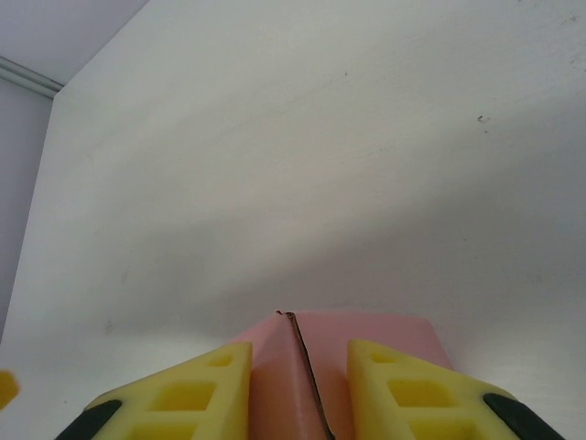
Q1. At what distance from the camera does the card at pixel (293, 367) appear?
(a) 3 inches (b) 2 inches (c) 6 inches
A1. a

